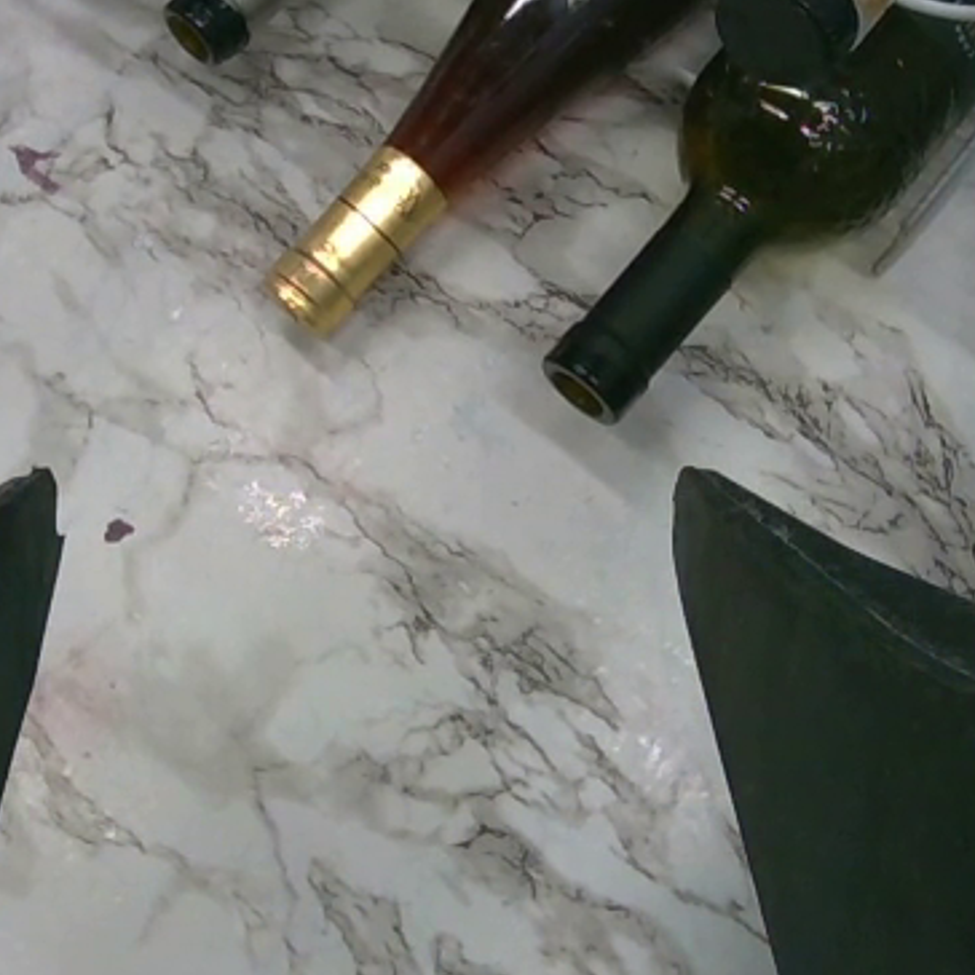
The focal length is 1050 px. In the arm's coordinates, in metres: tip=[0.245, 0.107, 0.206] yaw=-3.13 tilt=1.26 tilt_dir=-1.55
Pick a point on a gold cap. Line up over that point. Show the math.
Gold cap: at (389, 204)
Where the gripper would land: (407, 663)
Error right in the image ~ -0.002 m
Error up in the image ~ 0.140 m
Image right, in the arm's axes = (cos(yaw), sin(yaw)) = (cos(-3.13), sin(-3.13)) = (-1.000, -0.012)
Image up, in the arm's axes = (-sin(yaw), cos(yaw)) = (0.012, -1.000)
Move = error right * image right + error up * image up = -0.002 * (-1.000, -0.012) + 0.140 * (0.012, -1.000) = (0.004, -0.140) m
Goal = tip + move = (0.245, 0.107) + (0.004, -0.140) = (0.249, -0.033) m
Length of the move = sqrt(0.004**2 + (-0.140)**2) = 0.140 m
Lined up before moving (within 0.02 m)? 0.140 >= 0.02, so no
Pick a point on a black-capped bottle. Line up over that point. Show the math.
Black-capped bottle: at (788, 164)
Where the gripper would land: (407, 663)
Error right in the image ~ 0.118 m
Error up in the image ~ 0.134 m
Image right, in the arm's axes = (cos(yaw), sin(yaw)) = (cos(-3.13), sin(-3.13)) = (-1.000, -0.012)
Image up, in the arm's axes = (-sin(yaw), cos(yaw)) = (0.012, -1.000)
Move = error right * image right + error up * image up = 0.118 * (-1.000, -0.012) + 0.134 * (0.012, -1.000) = (-0.116, -0.135) m
Goal = tip + move = (0.245, 0.107) + (-0.116, -0.135) = (0.129, -0.028) m
Length of the move = sqrt((-0.116)**2 + (-0.135)**2) = 0.178 m
Lined up before moving (within 0.02 m)? 0.178 >= 0.02, so no
